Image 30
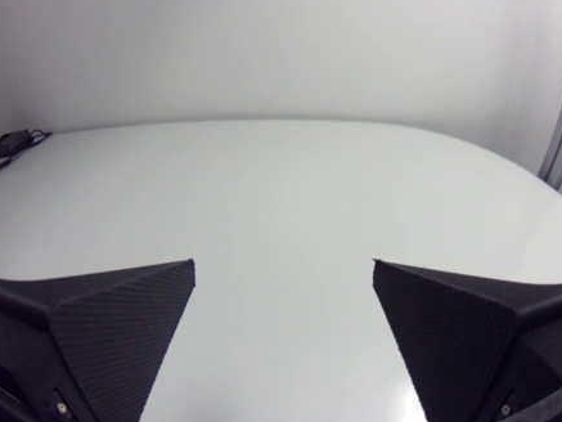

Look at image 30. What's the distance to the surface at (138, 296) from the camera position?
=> ~2.8 inches
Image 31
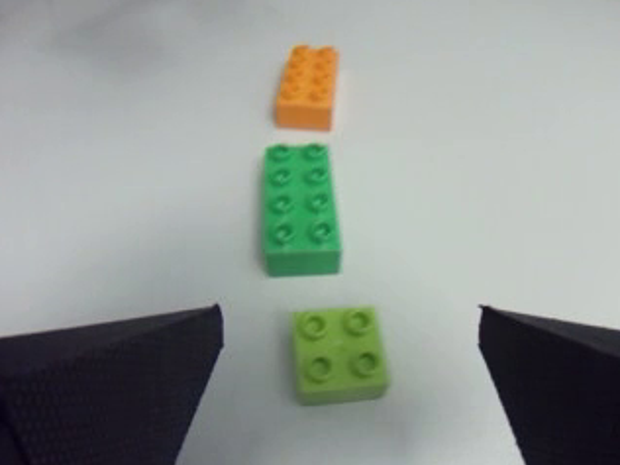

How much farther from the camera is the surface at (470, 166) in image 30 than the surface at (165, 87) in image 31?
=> 9.0 inches
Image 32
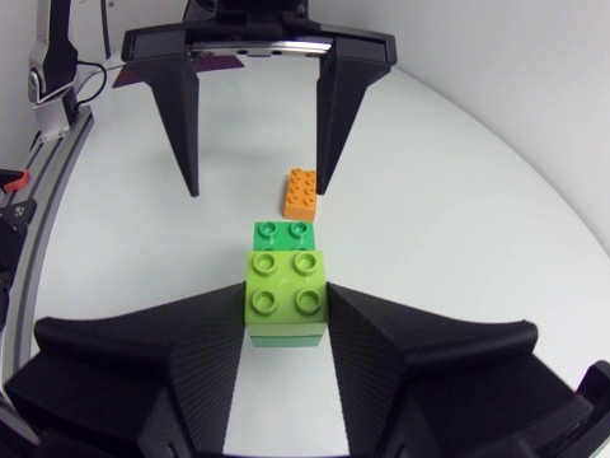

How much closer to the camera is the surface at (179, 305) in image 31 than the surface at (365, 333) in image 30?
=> 3.8 inches
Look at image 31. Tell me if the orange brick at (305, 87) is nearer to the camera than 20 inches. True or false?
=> true
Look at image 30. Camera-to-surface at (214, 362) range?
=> ~10.5 inches
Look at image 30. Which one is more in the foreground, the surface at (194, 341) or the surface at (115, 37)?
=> the surface at (194, 341)
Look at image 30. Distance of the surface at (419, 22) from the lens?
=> ~19.7 inches
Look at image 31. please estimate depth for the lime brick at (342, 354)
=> ~6.1 inches
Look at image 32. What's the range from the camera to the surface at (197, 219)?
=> ~11.2 inches
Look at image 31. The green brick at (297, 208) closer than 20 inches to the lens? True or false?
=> true
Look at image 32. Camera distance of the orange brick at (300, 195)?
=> ~11.8 inches
